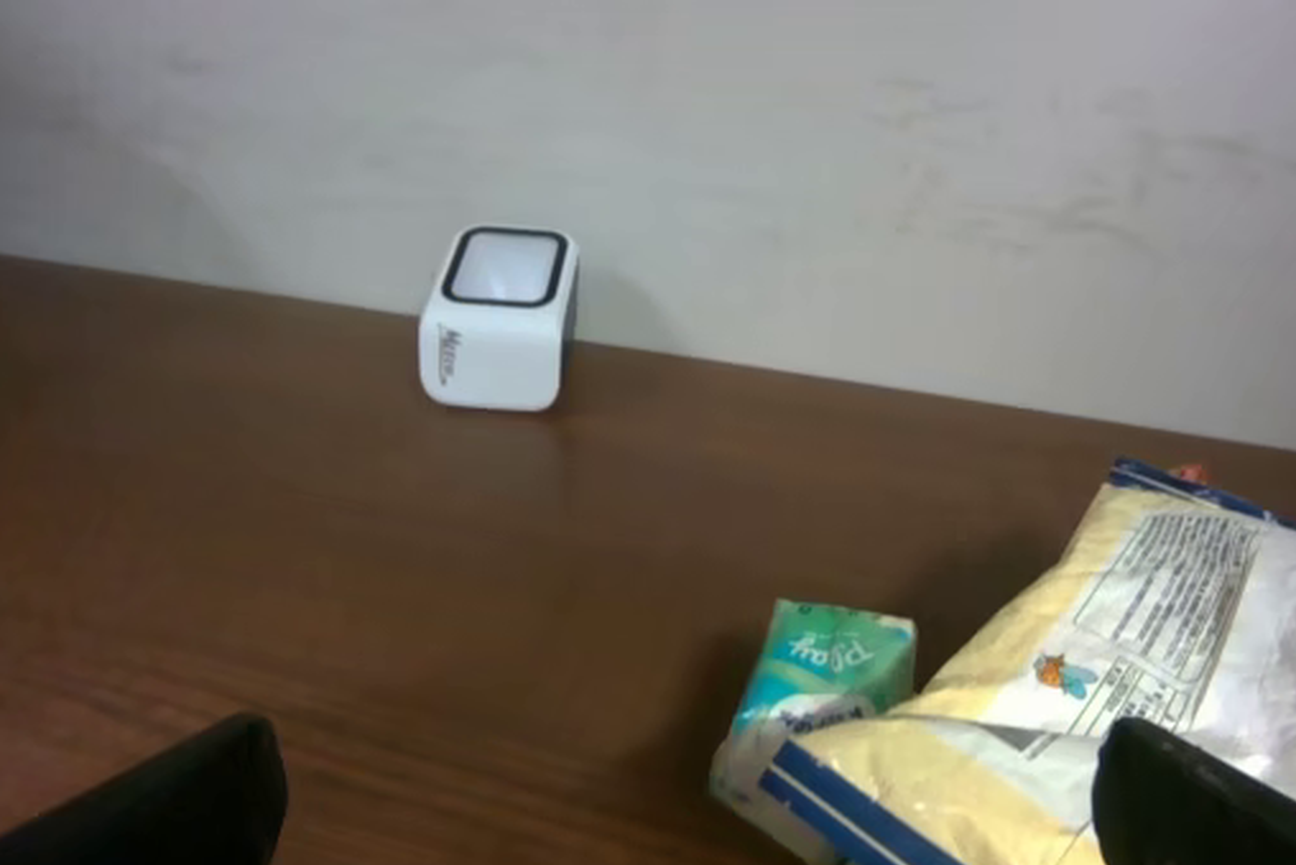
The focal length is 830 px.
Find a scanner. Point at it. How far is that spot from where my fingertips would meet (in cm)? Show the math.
Where the fingertips would meet: pixel (682, 760), depth: about 9.5 cm
Scanner: pixel (501, 317), depth: about 51.8 cm
Forward = object depth - fingertip depth = 51.8 - 9.5 = 42.3 cm
Right of the fingertips: about -11.4 cm
Down from the fingertips: about -12.1 cm
Straight-line distance = sqrt(forward^2 + right^2 + down^2) = sqrt(42.3^2 + (-11.4)^2 + (-12.1)^2) = 45.4 cm
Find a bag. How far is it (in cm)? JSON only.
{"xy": [1202, 690], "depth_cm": 22.3}
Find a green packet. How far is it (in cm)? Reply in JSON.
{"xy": [825, 677], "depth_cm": 26.9}
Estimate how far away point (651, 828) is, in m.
0.282
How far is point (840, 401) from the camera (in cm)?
59.8
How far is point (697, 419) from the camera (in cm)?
55.7
